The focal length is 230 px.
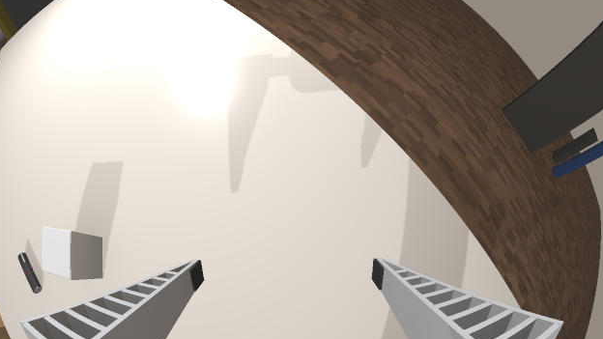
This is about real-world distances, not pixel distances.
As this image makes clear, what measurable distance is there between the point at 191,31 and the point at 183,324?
348mm

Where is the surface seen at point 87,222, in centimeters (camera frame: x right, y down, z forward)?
(-21.3, 5.2, 15.5)

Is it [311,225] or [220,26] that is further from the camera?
[220,26]

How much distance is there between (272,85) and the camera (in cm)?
24.2

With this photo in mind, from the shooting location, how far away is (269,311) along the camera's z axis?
164mm

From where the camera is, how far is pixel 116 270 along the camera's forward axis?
0.148 meters

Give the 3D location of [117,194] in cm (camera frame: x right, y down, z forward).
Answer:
(-17.7, 2.4, 17.2)

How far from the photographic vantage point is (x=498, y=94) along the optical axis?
1.422 metres

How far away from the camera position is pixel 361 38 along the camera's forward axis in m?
1.240

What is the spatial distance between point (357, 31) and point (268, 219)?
1463mm

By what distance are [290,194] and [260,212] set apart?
31mm

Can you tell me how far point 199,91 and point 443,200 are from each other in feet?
0.980

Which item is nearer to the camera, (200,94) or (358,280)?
(358,280)

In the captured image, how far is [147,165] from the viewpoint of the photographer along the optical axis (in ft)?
0.616

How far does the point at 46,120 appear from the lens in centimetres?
17.5

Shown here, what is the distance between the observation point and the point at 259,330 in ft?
0.513
